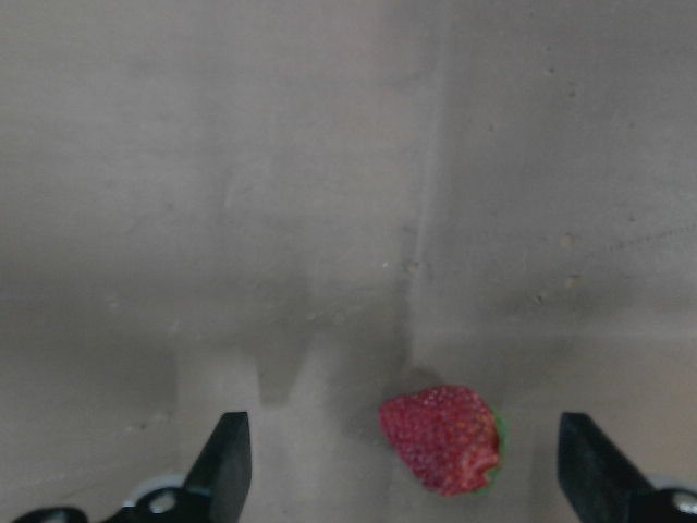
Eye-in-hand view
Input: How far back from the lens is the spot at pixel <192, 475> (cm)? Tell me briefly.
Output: The depth of the spot at pixel <192, 475> is 11 centimeters.
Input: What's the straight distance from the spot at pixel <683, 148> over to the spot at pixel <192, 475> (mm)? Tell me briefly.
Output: From the spot at pixel <683, 148> to the spot at pixel <192, 475> it is 172 millimeters.
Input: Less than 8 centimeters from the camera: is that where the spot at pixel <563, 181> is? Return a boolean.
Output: false
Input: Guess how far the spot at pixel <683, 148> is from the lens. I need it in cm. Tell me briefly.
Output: Measured from the camera, the spot at pixel <683, 148> is 16 centimeters away.
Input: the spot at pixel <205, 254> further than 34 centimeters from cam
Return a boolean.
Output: false
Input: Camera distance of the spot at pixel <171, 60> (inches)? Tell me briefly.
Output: Looking through the camera, the spot at pixel <171, 60> is about 5 inches away.
